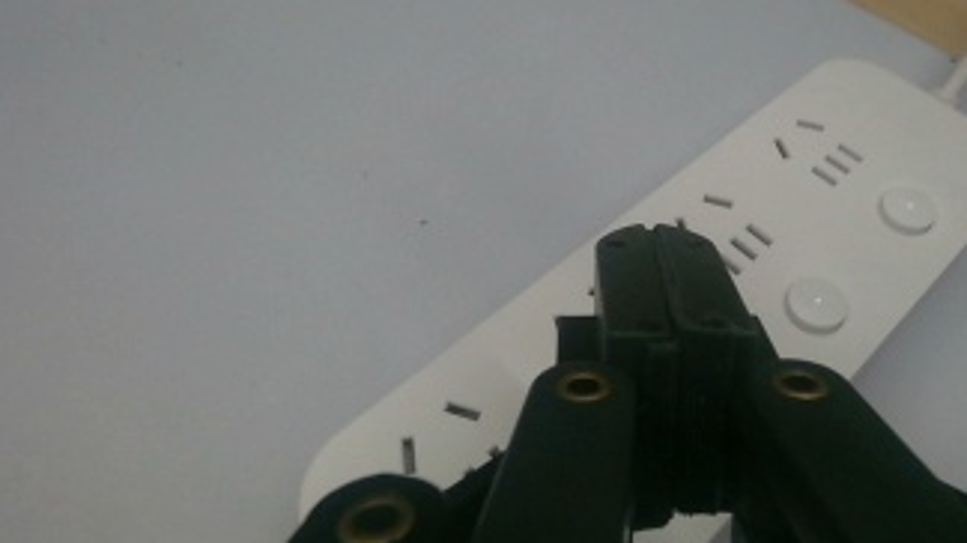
Set the gripper width for the button at <816, 305>: how wide is it? In cm, please.

Close to 1.4 centimeters.

